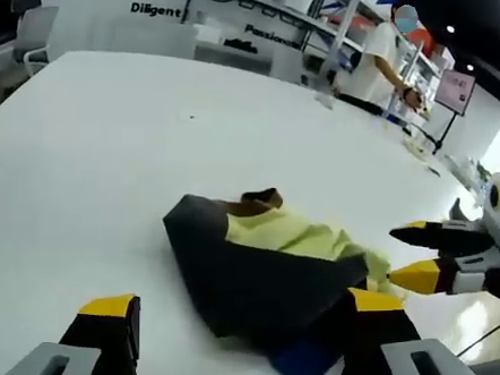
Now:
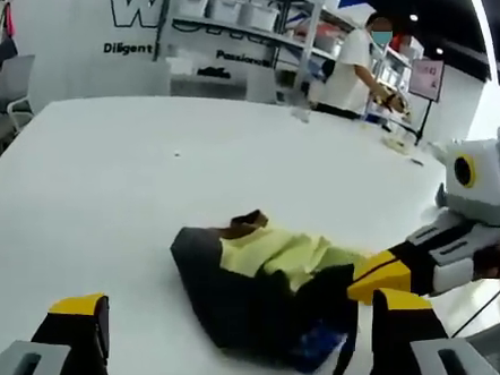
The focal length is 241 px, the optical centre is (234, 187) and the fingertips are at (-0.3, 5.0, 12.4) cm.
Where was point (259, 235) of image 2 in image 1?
[272, 217]
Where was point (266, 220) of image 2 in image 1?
[281, 201]
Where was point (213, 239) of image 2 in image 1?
[219, 213]
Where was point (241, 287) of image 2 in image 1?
[247, 272]
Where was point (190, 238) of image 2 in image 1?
[192, 209]
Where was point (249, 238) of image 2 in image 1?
[260, 219]
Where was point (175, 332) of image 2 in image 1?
[162, 311]
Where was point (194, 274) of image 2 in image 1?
[190, 250]
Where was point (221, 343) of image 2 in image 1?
[216, 330]
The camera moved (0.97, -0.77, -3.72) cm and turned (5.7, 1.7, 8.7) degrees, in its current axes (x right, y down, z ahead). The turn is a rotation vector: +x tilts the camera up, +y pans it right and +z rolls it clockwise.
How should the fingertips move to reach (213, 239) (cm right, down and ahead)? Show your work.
Match in image 1: (219, 213)
Lens distortion: small
Without the rotation = (219, 213) rotated by (-5.7, -1.7, -8.7) degrees = (218, 240)
Parallax in x = 218 - 213 = 5 px, too small to triangulate
Estimated depth ≈ 30.3 cm
Right of the camera = (x - centre x) · depth / focal length = (213 - 234) · 30.3 / 241 = -2.6 cm
Down from the camera = (y - centre y) · depth / focal length = (239 - 187) · 30.3 / 241 = 6.5 cm
From the fingertips = (right, down, depth) - fingertips = (-2.6, 6.5, 30.3) - (-0.3, 5.0, 12.4) = (-2.3, 1.5, 17.9) cm
Between the fingers? no
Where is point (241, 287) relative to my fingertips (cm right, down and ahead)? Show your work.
Match in image 1: (247, 272)
Lens distortion: small
Without the rotation = (247, 272) rotated by (-5.7, -1.7, -8.7) degrees = (255, 297)
Parallax in x = 255 - 241 = 14 px
Pixels from centre = 255 - 234 = 21 px
Depth = (focal length · move right - pixels from centre · move ahead) / parallax = (241 · 0.97 - 21 · (-3.72)) / 14 = (233.77 - (-78.12)) / 14 = 311.89 / 14 = 22.3 cm
Right of the camera ≈ 0.7 cm
Down from the camera ≈ 9.8 cm
From the fingertips = (right, down, depth) - fingertips = (0.7, 9.8, 22.3) - (-0.3, 5.0, 12.4) = (1.0, 4.8, 9.9) cm
Between the fingers? no
